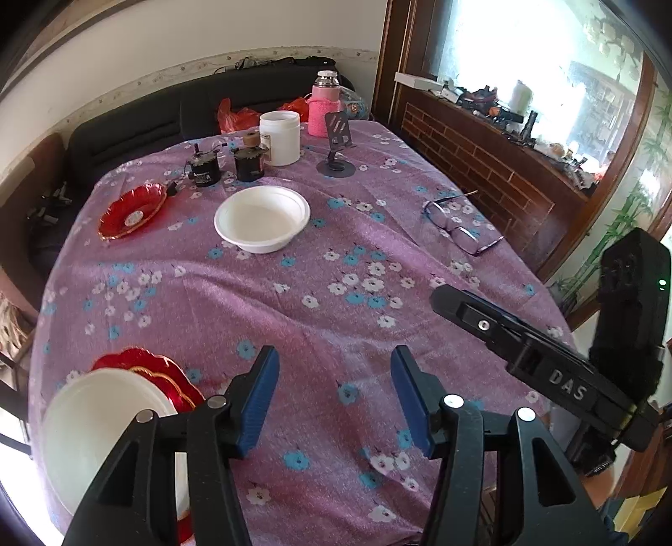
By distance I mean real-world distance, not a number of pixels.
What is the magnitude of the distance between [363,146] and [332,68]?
119.6cm

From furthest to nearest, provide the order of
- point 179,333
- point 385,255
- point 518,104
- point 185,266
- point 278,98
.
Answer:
point 278,98, point 518,104, point 385,255, point 185,266, point 179,333

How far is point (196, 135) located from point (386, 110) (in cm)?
121.2

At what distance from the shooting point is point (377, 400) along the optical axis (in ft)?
0.805

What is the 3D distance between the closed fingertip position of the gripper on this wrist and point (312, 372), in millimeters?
148

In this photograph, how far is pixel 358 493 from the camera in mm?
182

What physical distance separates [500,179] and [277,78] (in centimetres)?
129.1

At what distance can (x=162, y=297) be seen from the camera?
295 mm

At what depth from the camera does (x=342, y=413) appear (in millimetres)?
237

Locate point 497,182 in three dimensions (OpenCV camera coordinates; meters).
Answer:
(0.667, -0.412, 0.850)

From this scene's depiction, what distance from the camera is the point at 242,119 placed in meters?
0.982

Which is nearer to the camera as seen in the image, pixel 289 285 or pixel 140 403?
pixel 140 403

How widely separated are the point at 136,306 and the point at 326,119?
45.8 centimetres

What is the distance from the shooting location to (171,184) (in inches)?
16.53

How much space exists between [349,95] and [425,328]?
1.291 metres

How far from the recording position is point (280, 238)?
0.312m

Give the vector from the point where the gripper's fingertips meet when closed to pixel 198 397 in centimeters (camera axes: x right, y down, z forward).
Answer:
(-12.4, 6.9, 6.3)

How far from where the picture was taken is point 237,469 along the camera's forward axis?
7.42 inches

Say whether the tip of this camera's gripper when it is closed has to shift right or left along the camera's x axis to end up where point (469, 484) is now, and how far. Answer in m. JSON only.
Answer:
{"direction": "right", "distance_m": 0.033}

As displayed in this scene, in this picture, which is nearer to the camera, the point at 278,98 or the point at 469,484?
the point at 469,484

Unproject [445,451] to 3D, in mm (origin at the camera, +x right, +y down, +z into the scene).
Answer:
(34, 51, 61)

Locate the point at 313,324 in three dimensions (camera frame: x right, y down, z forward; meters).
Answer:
(-0.025, 0.047, 0.297)

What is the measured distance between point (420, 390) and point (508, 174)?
1.066m

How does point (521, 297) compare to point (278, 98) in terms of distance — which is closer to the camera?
point (521, 297)

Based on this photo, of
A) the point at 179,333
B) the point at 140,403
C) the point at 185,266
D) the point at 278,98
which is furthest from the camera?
the point at 278,98

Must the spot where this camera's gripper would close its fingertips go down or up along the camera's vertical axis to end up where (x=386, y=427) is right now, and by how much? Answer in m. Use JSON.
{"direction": "down", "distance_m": 0.110}

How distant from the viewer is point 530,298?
0.344 m
